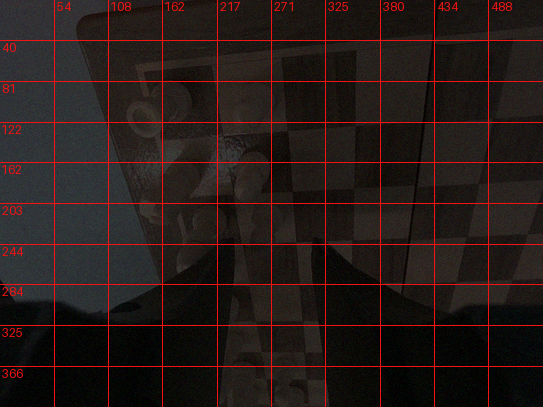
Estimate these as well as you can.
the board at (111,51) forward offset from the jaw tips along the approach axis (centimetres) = 5.6
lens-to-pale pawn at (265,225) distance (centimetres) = 16.1
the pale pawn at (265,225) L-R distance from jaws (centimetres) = 0.4 to the left
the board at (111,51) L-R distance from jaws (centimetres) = 6.8 to the left
